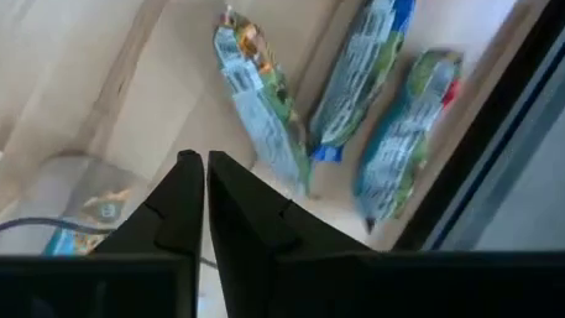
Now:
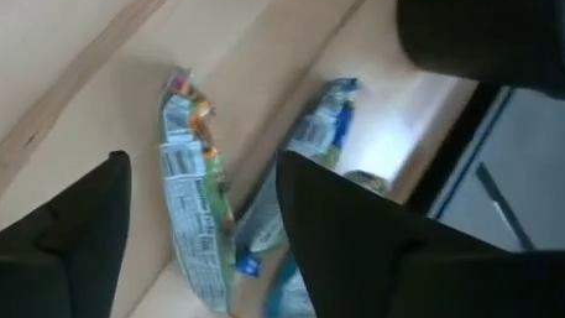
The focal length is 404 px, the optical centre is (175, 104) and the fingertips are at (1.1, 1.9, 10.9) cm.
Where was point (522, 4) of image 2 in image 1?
out of view
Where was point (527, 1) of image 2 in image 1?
out of view
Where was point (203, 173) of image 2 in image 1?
[262, 86]
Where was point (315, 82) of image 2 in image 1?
out of view
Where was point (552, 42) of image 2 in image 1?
out of view
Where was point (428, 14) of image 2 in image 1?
out of view
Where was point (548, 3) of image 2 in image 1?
out of view
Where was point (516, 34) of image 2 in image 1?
out of view
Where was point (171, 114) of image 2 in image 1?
[222, 44]
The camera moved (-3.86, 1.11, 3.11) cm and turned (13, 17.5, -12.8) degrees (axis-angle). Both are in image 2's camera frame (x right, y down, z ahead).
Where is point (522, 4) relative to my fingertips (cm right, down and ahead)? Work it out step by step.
Match in image 1: out of view, so can't triangulate
Estimated depth ≈ 20.3 cm
Right of the camera ≈ 17.7 cm
Down from the camera ≈ -5.1 cm
Offset = (right, down, depth) − fingertips = (17.7, -5.1, 20.3) − (1.1, 1.9, 10.9) = (16.6, -7.0, 9.4) cm
Is that point where the fingertips would close? no
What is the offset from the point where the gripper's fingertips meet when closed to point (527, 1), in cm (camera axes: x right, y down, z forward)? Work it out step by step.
Match in image 1: out of view, so can't triangulate
Estimated depth ≈ 20.1 cm
Right of the camera ≈ 17.8 cm
Down from the camera ≈ -5.2 cm
Offset = (right, down, depth) − fingertips = (17.8, -5.2, 20.1) − (1.1, 1.9, 10.9) = (16.7, -7.1, 9.2) cm
Is that point where the fingertips would close? no
